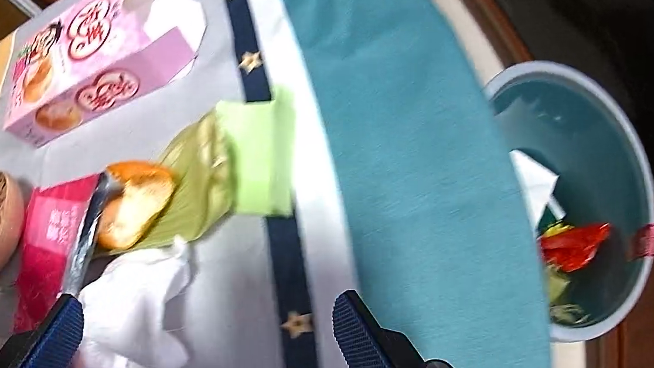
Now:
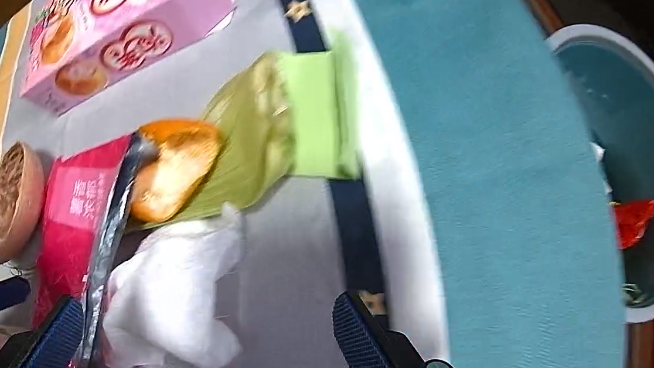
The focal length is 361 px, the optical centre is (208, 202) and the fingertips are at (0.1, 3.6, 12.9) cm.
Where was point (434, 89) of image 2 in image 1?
[366, 136]
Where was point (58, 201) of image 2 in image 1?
[36, 227]
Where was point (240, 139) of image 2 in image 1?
[191, 181]
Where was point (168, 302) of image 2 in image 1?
[129, 317]
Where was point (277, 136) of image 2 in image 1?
[218, 182]
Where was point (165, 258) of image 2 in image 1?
[126, 280]
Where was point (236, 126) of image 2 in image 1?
[189, 169]
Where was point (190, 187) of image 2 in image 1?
[148, 221]
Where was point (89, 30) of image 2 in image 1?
[66, 74]
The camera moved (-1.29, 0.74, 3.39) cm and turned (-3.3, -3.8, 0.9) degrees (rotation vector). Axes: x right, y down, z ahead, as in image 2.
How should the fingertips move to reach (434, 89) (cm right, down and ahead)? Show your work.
Match in image 1: (366, 136)
Lens distortion: too large to triangulate
Depth by eye ≈ 15.7 cm
Right of the camera ≈ 12.0 cm
Down from the camera ≈ -6.0 cm
From the fingertips = (right, down, depth) − fingertips = (12.0, -6.0, 15.7) − (0.1, 3.6, 12.9) = (11.9, -9.6, 2.8) cm
Between the fingers? no
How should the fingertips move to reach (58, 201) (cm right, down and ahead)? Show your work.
Match in image 1: (36, 227)
Lens distortion: too large to triangulate
Depth by eye ≈ 23.4 cm
Right of the camera ≈ -10.3 cm
Down from the camera ≈ -0.1 cm
From the fingertips = (right, down, depth) − fingertips = (-10.3, -0.1, 23.4) − (0.1, 3.6, 12.9) = (-10.4, -3.7, 10.5) cm
Between the fingers? no
